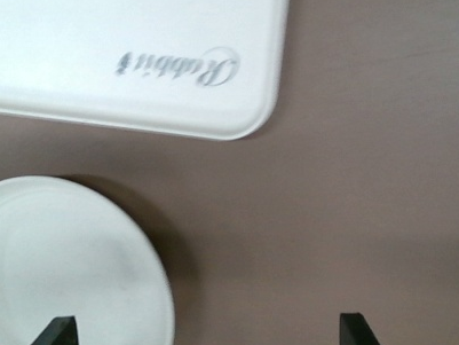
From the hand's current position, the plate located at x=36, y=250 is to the left.
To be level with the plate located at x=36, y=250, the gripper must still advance 17.8 centimetres.
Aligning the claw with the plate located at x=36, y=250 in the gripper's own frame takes 14.5 centimetres to the left and 3.0 centimetres down.
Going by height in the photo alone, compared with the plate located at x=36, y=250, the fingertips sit lower.
